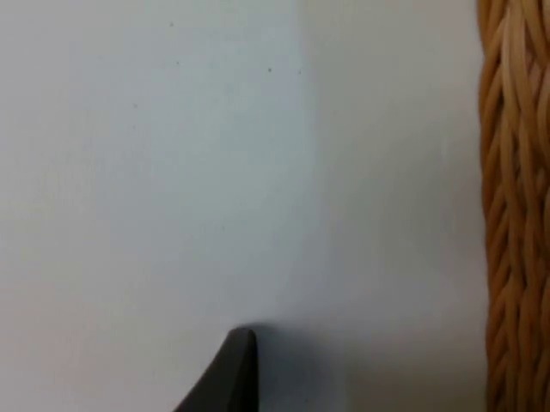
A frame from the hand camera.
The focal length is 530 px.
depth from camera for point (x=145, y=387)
~11.5 centimetres.

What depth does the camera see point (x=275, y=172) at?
~11.5 centimetres.

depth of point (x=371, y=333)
~12.8 centimetres.

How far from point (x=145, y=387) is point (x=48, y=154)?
~5.3 centimetres.

